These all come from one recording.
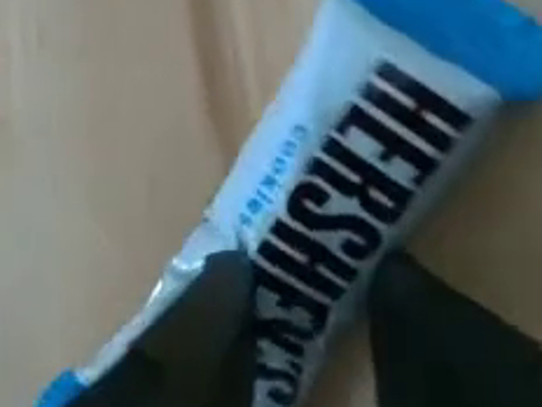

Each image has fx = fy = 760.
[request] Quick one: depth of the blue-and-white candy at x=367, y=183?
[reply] 9.4 cm
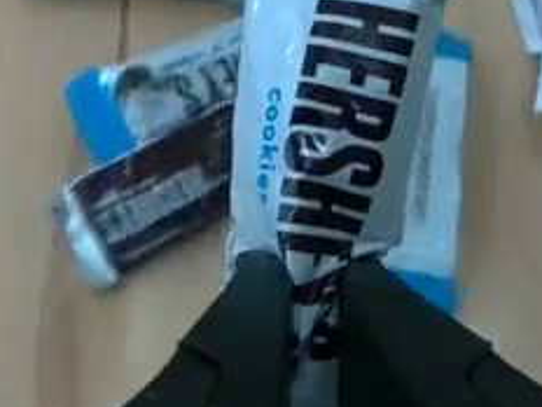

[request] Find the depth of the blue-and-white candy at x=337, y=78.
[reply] 10.0 cm
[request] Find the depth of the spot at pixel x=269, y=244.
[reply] 10.2 cm
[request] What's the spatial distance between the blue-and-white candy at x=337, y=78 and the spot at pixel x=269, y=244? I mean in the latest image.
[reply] 2.4 cm
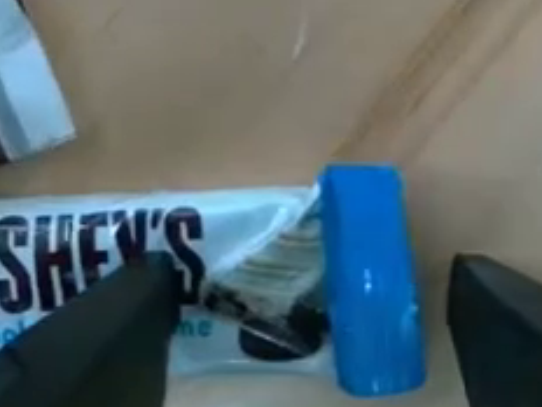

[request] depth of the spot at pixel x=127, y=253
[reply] 10.7 cm
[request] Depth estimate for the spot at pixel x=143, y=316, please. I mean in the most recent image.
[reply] 8.6 cm
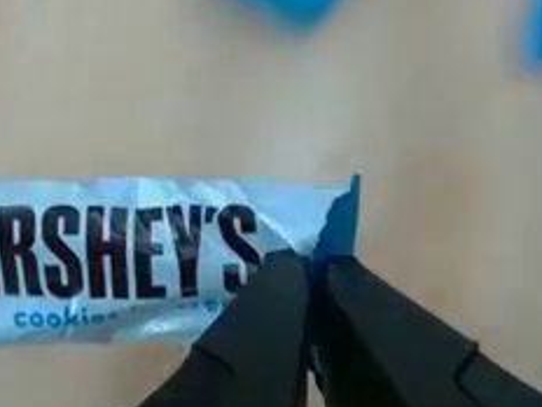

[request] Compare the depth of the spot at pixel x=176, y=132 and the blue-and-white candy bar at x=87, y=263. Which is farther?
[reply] The spot at pixel x=176, y=132
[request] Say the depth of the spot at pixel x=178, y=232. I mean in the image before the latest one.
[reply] 10.5 cm
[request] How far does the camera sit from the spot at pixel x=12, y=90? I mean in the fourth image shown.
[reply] 19.1 cm
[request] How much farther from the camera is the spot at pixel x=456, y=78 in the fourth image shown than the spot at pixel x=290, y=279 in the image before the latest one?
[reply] 9.4 cm
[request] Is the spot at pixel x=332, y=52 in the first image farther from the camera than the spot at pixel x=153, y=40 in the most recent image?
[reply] No
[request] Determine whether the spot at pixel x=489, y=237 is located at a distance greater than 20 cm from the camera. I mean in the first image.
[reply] No
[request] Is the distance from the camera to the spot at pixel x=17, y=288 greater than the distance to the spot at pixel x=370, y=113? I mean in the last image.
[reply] No
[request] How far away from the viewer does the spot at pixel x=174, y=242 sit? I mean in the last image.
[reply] 10.9 cm
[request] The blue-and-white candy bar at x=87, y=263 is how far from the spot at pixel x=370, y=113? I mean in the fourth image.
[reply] 10.7 cm
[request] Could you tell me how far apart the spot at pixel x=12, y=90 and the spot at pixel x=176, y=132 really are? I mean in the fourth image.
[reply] 4.3 cm
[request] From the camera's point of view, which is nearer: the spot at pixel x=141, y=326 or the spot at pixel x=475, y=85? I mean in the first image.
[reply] The spot at pixel x=475, y=85
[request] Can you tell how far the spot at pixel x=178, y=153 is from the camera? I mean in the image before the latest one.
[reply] 11.1 cm
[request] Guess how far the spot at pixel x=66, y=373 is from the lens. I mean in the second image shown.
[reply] 19.2 cm
